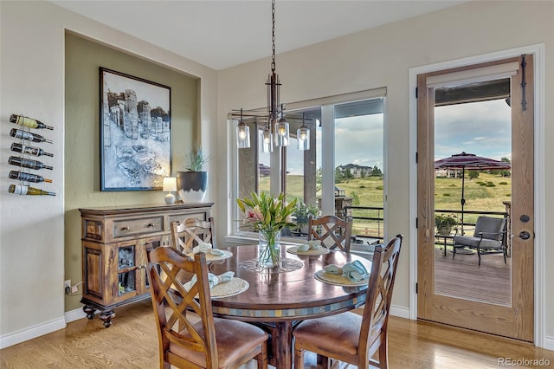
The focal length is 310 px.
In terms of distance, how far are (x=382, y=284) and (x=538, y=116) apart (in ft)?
6.84

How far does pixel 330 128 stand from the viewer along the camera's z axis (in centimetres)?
366

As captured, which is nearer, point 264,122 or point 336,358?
point 336,358

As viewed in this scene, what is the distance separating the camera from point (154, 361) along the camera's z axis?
235 centimetres

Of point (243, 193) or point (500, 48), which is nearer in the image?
point (500, 48)

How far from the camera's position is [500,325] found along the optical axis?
2666 millimetres

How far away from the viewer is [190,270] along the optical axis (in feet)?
4.58

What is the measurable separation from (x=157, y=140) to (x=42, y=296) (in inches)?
77.4

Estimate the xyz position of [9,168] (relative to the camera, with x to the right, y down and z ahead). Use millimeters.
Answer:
(-2243, -134, 2607)

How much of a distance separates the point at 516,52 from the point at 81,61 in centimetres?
405

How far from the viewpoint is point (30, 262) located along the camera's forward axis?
8.89ft

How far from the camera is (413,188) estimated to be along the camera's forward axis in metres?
3.07

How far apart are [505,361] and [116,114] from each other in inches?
165

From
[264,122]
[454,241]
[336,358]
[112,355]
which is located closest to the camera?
[336,358]

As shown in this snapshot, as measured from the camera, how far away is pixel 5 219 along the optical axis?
257 centimetres

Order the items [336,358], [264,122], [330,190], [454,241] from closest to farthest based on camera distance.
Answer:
1. [336,358]
2. [454,241]
3. [330,190]
4. [264,122]

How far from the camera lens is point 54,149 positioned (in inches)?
113

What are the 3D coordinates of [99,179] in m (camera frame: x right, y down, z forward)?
(-1.90, -0.05, 3.33)

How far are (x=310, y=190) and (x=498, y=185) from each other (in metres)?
1.91

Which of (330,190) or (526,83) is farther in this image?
(330,190)

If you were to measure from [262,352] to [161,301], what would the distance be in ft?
2.11

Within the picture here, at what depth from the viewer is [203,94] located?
172 inches

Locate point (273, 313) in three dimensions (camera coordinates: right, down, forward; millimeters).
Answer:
(-14, 612, 1473)
